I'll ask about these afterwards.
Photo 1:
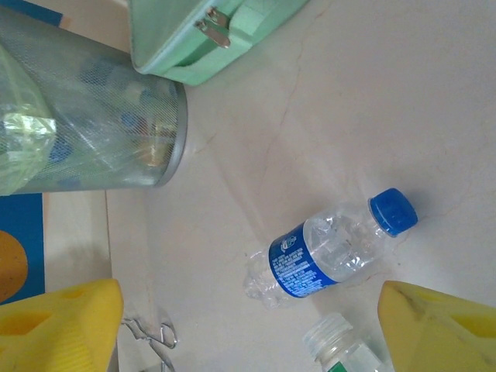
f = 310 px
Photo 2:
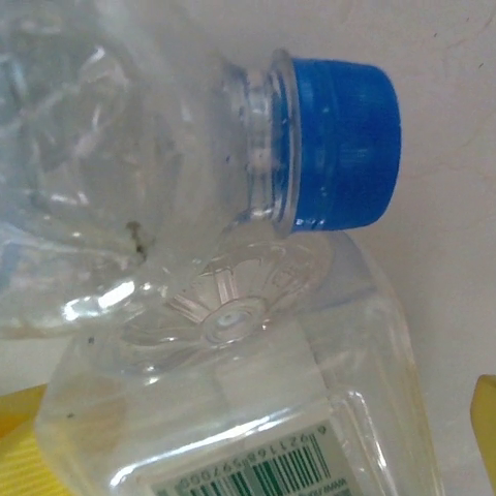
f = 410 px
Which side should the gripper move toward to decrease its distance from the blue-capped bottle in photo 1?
right
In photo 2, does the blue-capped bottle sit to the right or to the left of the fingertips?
left
